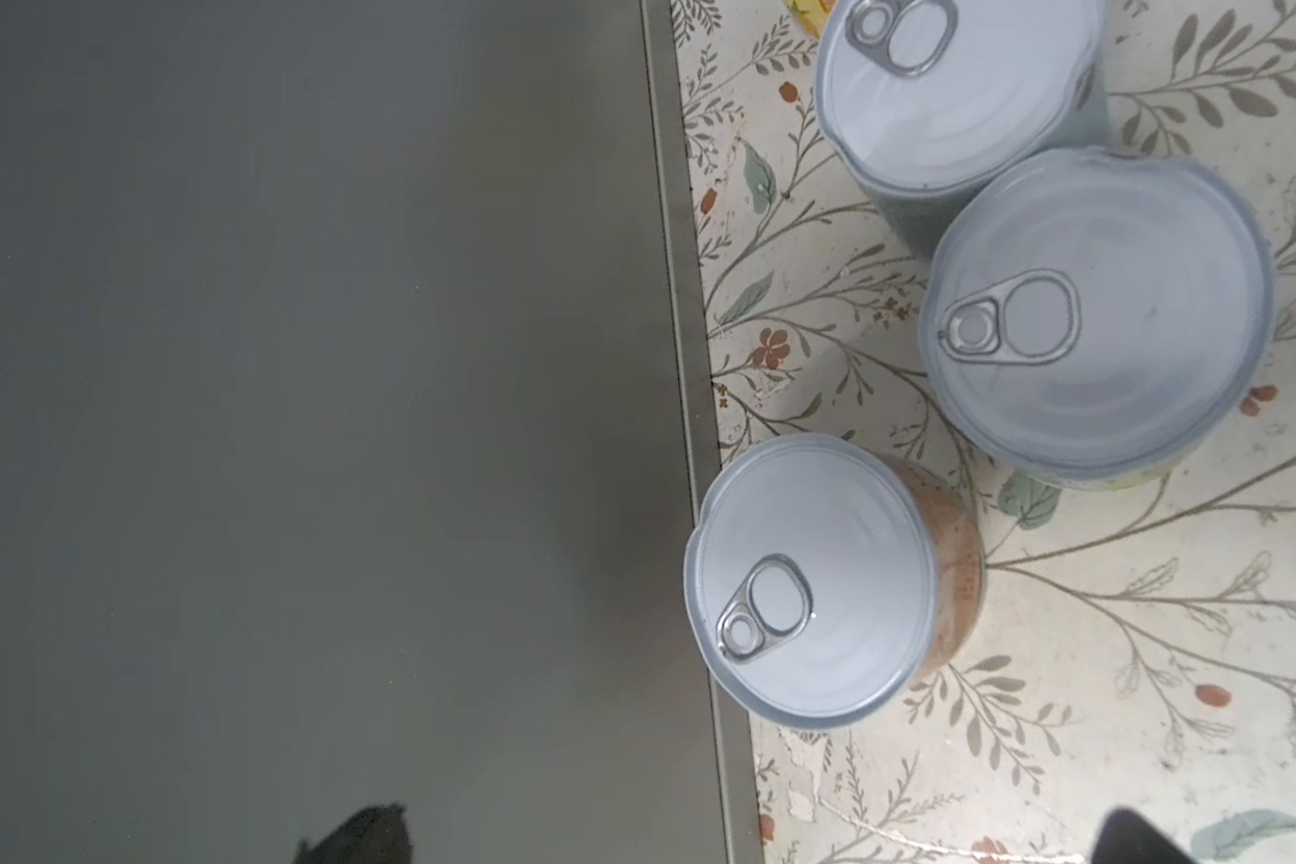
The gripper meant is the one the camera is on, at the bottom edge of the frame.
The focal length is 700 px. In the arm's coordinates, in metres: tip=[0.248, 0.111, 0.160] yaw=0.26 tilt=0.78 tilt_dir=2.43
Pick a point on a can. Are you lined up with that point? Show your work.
Can: pixel (962, 65)
Where the gripper would land, going straight down: (970, 684)
Offset right in the picture ~ 0.019 m
Offset up in the picture ~ 0.157 m
Picture right, in the arm's axes = (cos(yaw), sin(yaw)) = (cos(0.26), sin(0.26)) = (0.966, 0.257)
Picture up, in the arm's axes = (-sin(yaw), cos(yaw)) = (-0.257, 0.966)
Move = offset right * picture right + offset up * picture up = 0.019 * (0.966, 0.257) + 0.157 * (-0.257, 0.966) = (-0.022, 0.157) m
Target = tip + move = (0.248, 0.111) + (-0.022, 0.157) = (0.226, 0.268) m
Length of the move = sqrt((-0.022)**2 + 0.157**2) = 0.159 m
Lined up (within 0.02 m)? 0.159 >= 0.02, so no
